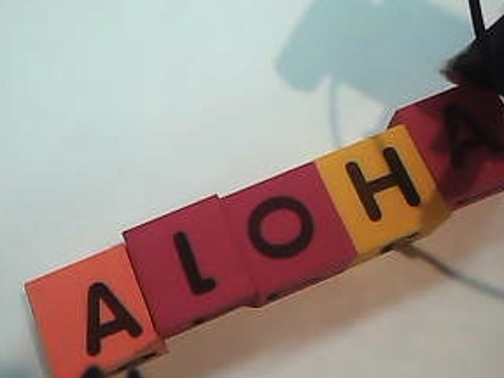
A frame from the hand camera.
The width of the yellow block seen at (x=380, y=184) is 5 cm.
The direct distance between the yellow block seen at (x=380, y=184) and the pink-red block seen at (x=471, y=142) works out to 5 cm.
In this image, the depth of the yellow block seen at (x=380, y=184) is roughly 38 cm.
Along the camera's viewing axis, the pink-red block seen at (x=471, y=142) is 39 cm out.
